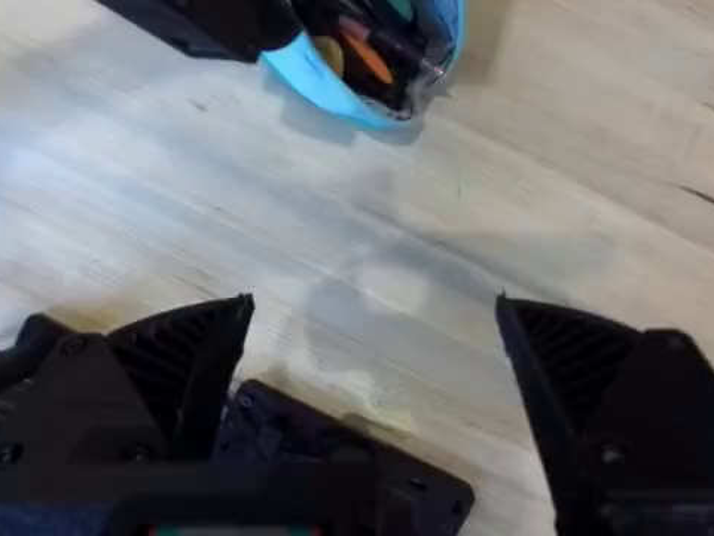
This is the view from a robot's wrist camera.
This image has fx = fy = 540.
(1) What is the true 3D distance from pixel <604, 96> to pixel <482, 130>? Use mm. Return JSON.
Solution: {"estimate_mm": 93}
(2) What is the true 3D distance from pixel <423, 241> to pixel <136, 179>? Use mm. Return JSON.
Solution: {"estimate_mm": 222}
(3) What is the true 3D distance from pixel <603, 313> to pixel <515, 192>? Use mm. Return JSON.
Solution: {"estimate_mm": 114}
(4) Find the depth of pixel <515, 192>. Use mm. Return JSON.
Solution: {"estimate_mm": 405}
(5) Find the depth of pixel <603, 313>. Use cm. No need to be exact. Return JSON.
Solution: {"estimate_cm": 41}
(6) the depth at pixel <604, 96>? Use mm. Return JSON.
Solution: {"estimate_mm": 396}
